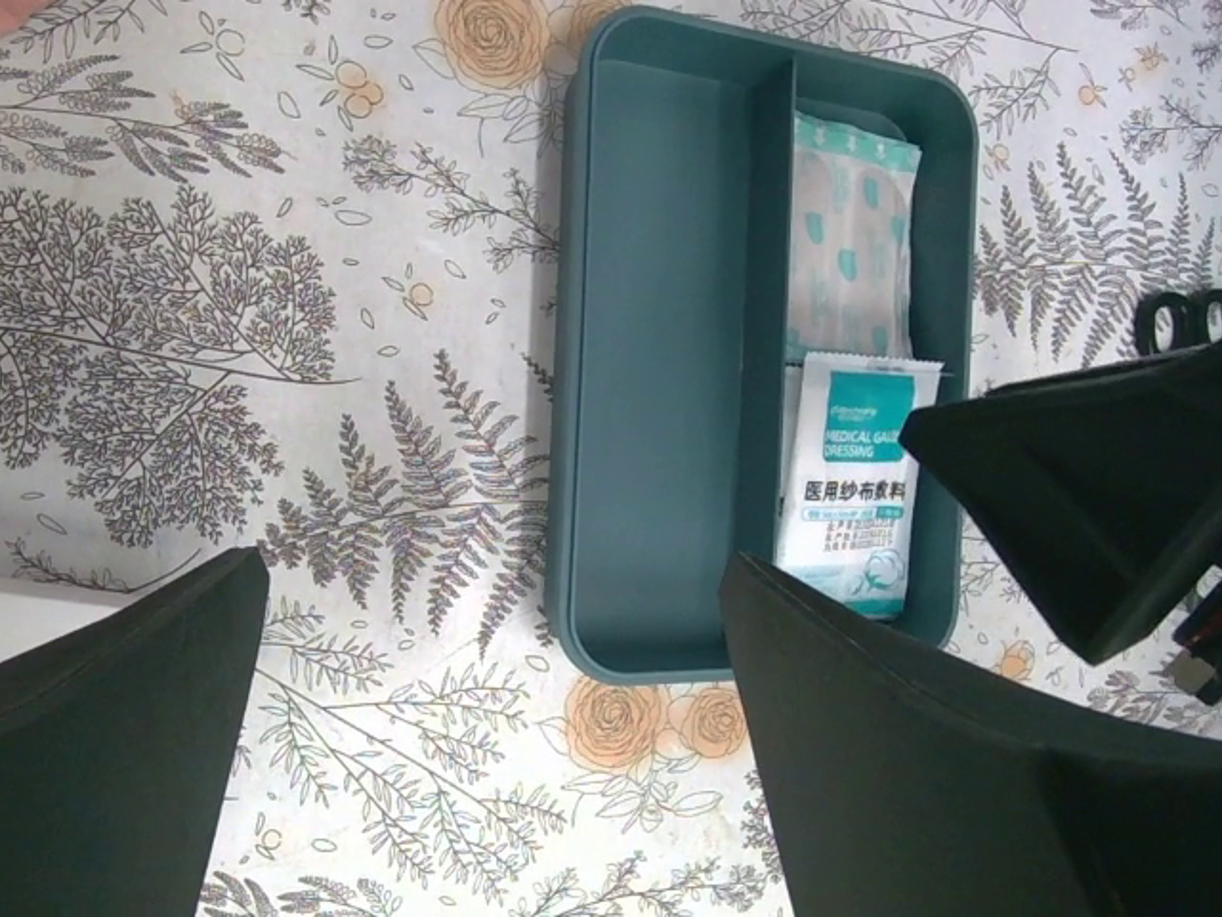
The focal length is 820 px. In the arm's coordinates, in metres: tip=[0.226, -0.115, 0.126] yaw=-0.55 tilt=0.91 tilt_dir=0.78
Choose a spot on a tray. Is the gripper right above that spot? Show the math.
Tray: at (692, 86)
Where the gripper would land: (390, 526)
Error right in the image ≈ 0.106 m
Error up in the image ≈ 0.156 m
Image right, in the arm's axes = (cos(yaw), sin(yaw)) = (cos(-0.55), sin(-0.55)) = (0.853, -0.523)
Image up, in the arm's axes = (-sin(yaw), cos(yaw)) = (0.523, 0.853)
Move = error right × image right + error up × image up = 0.106 × (0.853, -0.523) + 0.156 × (0.523, 0.853) = (0.172, 0.078) m
Target = tip + move = (0.226, -0.115) + (0.172, 0.078) = (0.398, -0.037) m
Distance to move = √(0.172² + 0.078²) = 0.189 m
Lined up (within 0.02 m)? 0.189 ≥ 0.02, so no
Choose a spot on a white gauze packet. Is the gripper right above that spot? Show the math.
White gauze packet: at (850, 482)
Where the gripper would land: (390, 526)
Error right in the image ≈ 0.163 m
Error up in the image ≈ 0.015 m
Image right, in the arm's axes = (cos(yaw), sin(yaw)) = (cos(-0.55), sin(-0.55)) = (0.853, -0.523)
Image up, in the arm's axes = (-sin(yaw), cos(yaw)) = (0.523, 0.853)
Move = error right × image right + error up × image up = 0.163 × (0.853, -0.523) + 0.015 × (0.523, 0.853) = (0.147, -0.072) m
Target = tip + move = (0.226, -0.115) + (0.147, -0.072) = (0.373, -0.187) m
Distance to move = √(0.147² + (-0.072)²) = 0.164 m
Lined up (within 0.02 m)? 0.164 ≥ 0.02, so no
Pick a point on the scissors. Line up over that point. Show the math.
Scissors: at (1186, 310)
Where the gripper would land: (390, 526)
Error right in the image ≈ 0.355 m
Error up in the image ≈ 0.091 m
Image right, in the arm's axes = (cos(yaw), sin(yaw)) = (cos(-0.55), sin(-0.55)) = (0.853, -0.523)
Image up, in the arm's axes = (-sin(yaw), cos(yaw)) = (0.523, 0.853)
Move = error right × image right + error up × image up = 0.355 × (0.853, -0.523) + 0.091 × (0.523, 0.853) = (0.350, -0.108) m
Target = tip + move = (0.226, -0.115) + (0.350, -0.108) = (0.576, -0.223) m
Distance to move = √(0.350² + (-0.108)²) = 0.366 m
Lined up to begin with (within 0.02 m)? 0.366 ≥ 0.02, so no
